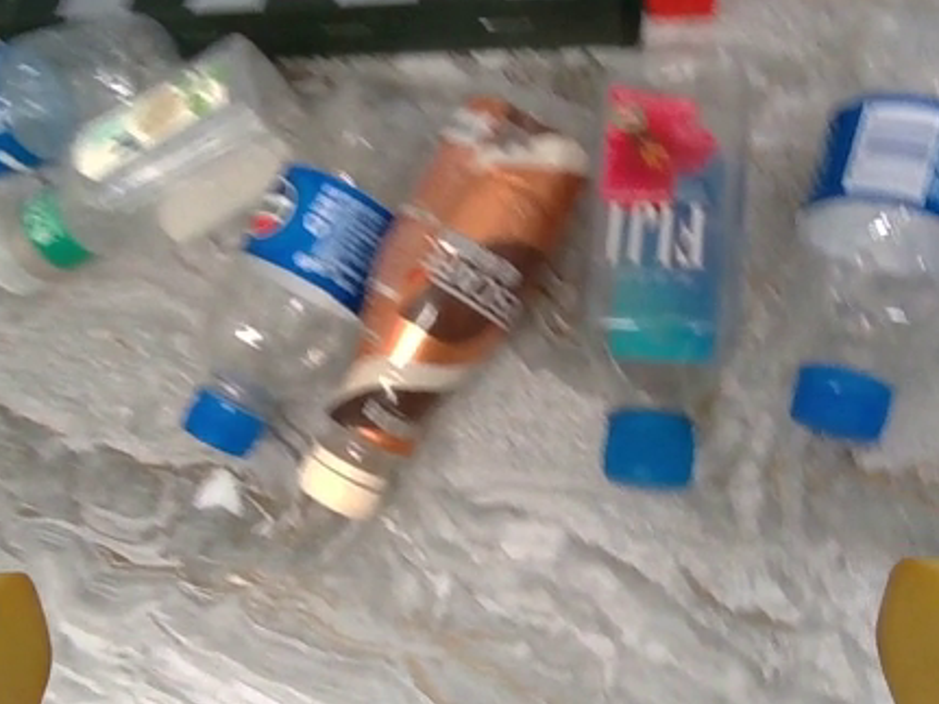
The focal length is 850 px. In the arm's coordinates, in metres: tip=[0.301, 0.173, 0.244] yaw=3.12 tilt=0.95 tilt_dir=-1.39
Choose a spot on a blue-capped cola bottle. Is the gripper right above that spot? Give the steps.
Blue-capped cola bottle: pixel (288, 306)
Where the gripper would land: (647, 682)
Gap right in the picture ≈ -0.115 m
Gap up in the picture ≈ 0.133 m
Picture right, in the arm's axes = (cos(yaw), sin(yaw)) = (cos(3.12), sin(3.12)) = (-1.000, 0.022)
Picture up, in the arm's axes = (-sin(yaw), cos(yaw)) = (-0.022, -1.000)
Move = gap right × picture right + gap up × picture up = -0.115 × (-1.000, 0.022) + 0.133 × (-0.022, -1.000) = (0.112, -0.136) m
New position = tip + move = (0.301, 0.173) + (0.112, -0.136) = (0.413, 0.037) m
Distance to move = √(0.112² + (-0.136)²) = 0.176 m
Lined up (within 0.02 m)? 0.176 ≥ 0.02, so no
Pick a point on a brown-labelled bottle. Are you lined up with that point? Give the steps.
Brown-labelled bottle: pixel (443, 297)
Where the gripper would land: (647, 682)
Gap right in the picture ≈ -0.053 m
Gap up in the picture ≈ 0.125 m
Picture right, in the arm's axes = (cos(yaw), sin(yaw)) = (cos(3.12), sin(3.12)) = (-1.000, 0.022)
Picture up, in the arm's axes = (-sin(yaw), cos(yaw)) = (-0.022, -1.000)
Move = gap right × picture right + gap up × picture up = -0.053 × (-1.000, 0.022) + 0.125 × (-0.022, -1.000) = (0.050, -0.126) m
New position = tip + move = (0.301, 0.173) + (0.050, -0.126) = (0.351, 0.047) m
Distance to move = √(0.050² + (-0.126)²) = 0.136 m
Lined up (within 0.02 m)? 0.136 ≥ 0.02, so no
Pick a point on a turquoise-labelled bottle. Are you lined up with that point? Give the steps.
Turquoise-labelled bottle: pixel (661, 277)
Where the gripper would land: (647, 682)
Gap right in the picture ≈ 0.023 m
Gap up in the picture ≈ 0.121 m
Picture right, in the arm's axes = (cos(yaw), sin(yaw)) = (cos(3.12), sin(3.12)) = (-1.000, 0.022)
Picture up, in the arm's axes = (-sin(yaw), cos(yaw)) = (-0.022, -1.000)
Move = gap right × picture right + gap up × picture up = 0.023 × (-1.000, 0.022) + 0.121 × (-0.022, -1.000) = (-0.026, -0.120) m
New position = tip + move = (0.301, 0.173) + (-0.026, -0.120) = (0.275, 0.053) m
Distance to move = √((-0.026)² + (-0.120)²) = 0.123 m
Lined up (within 0.02 m)? 0.123 ≥ 0.02, so no
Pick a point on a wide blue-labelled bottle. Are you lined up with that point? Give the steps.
Wide blue-labelled bottle: pixel (887, 243)
Where the gripper would land: (647, 682)
Gap right in the picture ≈ 0.095 m
Gap up in the picture ≈ 0.123 m
Picture right, in the arm's axes = (cos(yaw), sin(yaw)) = (cos(3.12), sin(3.12)) = (-1.000, 0.022)
Picture up, in the arm's axes = (-sin(yaw), cos(yaw)) = (-0.022, -1.000)
Move = gap right × picture right + gap up × picture up = 0.095 × (-1.000, 0.022) + 0.123 × (-0.022, -1.000) = (-0.098, -0.121) m
New position = tip + move = (0.301, 0.173) + (-0.098, -0.121) = (0.203, 0.052) m
Distance to move = √((-0.098)² + (-0.121)²) = 0.156 m
Lined up (within 0.02 m)? 0.156 ≥ 0.02, so no
